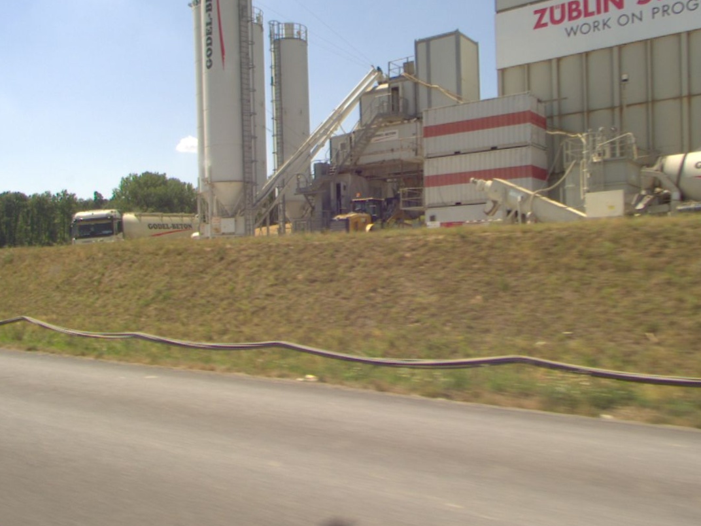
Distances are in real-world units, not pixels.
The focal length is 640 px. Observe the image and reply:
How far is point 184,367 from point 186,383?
190 cm

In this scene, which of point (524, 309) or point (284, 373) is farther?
point (524, 309)

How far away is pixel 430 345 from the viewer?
11371 millimetres

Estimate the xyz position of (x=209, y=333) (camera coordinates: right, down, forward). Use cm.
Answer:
(-309, 148, 1407)

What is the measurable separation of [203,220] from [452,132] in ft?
55.4

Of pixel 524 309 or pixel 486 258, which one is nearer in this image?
pixel 524 309

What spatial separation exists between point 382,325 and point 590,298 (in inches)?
150

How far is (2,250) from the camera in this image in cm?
2424

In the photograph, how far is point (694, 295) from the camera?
34.4 ft

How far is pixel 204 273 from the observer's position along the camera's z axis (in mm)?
17060

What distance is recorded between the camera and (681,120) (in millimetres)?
31465

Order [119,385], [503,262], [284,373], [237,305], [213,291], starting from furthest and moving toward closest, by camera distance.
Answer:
[213,291] → [237,305] → [503,262] → [284,373] → [119,385]

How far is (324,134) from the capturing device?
3986cm

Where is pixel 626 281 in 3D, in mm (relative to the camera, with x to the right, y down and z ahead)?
(4883, 318, 11375)

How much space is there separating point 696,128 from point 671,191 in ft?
27.2

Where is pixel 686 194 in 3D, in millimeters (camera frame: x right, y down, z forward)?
(12934, -2516, 24729)

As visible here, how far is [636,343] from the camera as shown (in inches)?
396

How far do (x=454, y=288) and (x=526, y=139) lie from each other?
21.5 metres

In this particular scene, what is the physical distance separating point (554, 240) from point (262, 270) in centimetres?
699

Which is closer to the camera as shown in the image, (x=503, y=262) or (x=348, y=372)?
(x=348, y=372)

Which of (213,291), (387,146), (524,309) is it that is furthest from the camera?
(387,146)

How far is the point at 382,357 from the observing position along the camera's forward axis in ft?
36.8

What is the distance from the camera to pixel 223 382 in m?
8.71
